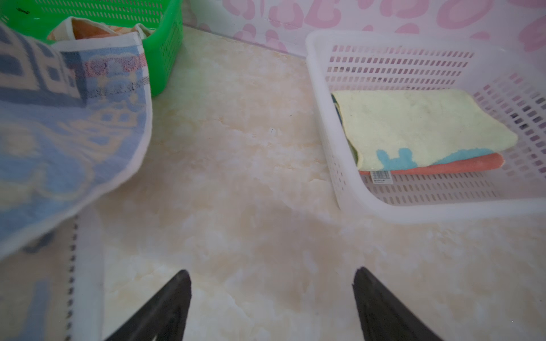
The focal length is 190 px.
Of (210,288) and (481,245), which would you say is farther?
(481,245)

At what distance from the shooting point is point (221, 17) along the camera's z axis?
1.439 ft

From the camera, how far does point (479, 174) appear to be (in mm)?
303

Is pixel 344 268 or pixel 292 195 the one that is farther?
pixel 292 195

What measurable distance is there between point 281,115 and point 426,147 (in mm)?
221

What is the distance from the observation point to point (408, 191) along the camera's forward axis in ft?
0.91

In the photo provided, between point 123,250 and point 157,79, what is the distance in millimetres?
236

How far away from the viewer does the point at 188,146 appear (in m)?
0.28

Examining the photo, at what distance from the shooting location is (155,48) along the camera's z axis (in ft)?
0.82

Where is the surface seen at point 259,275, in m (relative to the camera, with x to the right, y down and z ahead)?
(-0.013, 0.110, 0.214)

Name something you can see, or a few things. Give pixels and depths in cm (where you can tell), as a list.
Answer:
- folded pale yellow-green towel (414, 124): 29.6 cm
- white basket (325, 118): 19.5 cm
- hanging towel (59, 133)
- folded coral towel (443, 168): 28.1 cm

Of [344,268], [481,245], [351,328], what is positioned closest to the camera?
[351,328]

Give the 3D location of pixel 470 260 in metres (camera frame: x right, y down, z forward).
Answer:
(0.254, 0.108, 0.244)

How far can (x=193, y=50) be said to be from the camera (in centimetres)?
39.8

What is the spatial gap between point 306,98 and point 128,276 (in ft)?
1.17

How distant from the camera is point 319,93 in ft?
0.69

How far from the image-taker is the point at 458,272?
0.24m

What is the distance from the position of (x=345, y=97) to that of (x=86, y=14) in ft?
1.73
